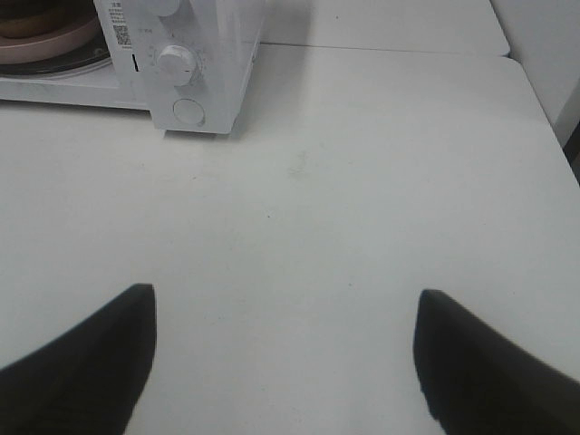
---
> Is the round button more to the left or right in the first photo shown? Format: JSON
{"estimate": "left"}
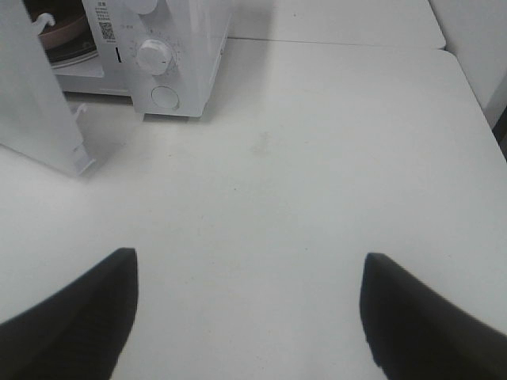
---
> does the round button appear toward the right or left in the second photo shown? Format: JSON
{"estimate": "left"}
